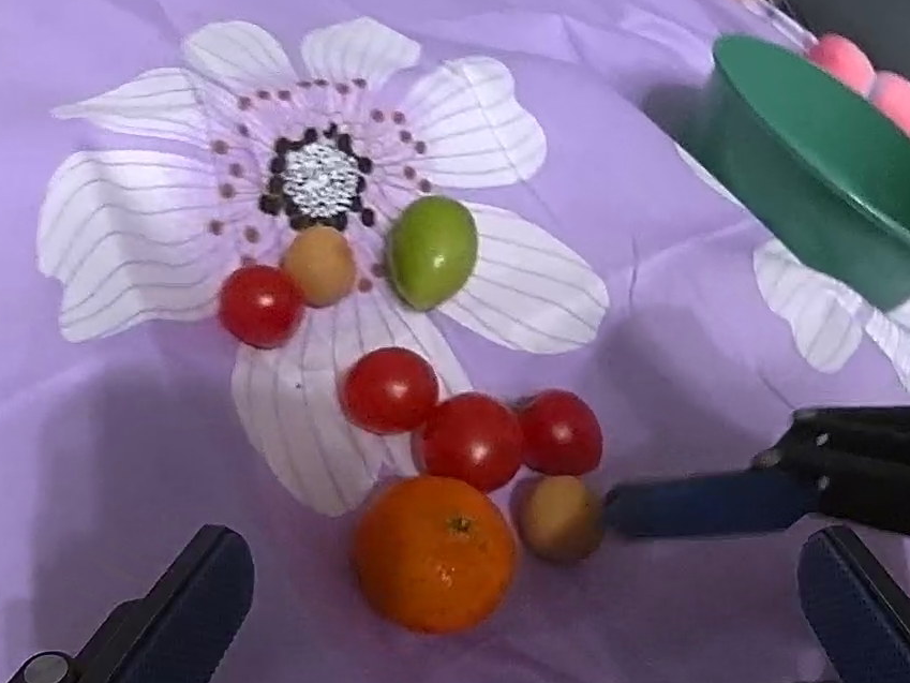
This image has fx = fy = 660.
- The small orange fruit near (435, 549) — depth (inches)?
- 6.0 in
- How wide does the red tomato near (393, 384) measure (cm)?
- 3.0 cm
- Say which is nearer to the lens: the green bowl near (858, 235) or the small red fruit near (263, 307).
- the small red fruit
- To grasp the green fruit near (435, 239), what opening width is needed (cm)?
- 3.3 cm
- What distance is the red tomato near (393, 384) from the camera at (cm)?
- 19.4 cm
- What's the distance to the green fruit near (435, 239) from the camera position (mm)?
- 230 mm
